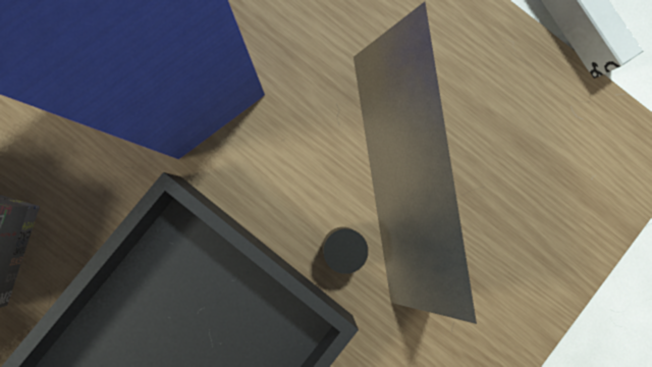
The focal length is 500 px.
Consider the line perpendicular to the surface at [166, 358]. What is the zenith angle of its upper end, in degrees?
0 degrees

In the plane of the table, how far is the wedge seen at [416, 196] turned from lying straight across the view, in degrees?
82 degrees

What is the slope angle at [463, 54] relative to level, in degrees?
0 degrees

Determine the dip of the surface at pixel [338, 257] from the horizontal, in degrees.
0 degrees

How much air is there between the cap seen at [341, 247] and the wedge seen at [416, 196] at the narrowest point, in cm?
0.9 cm

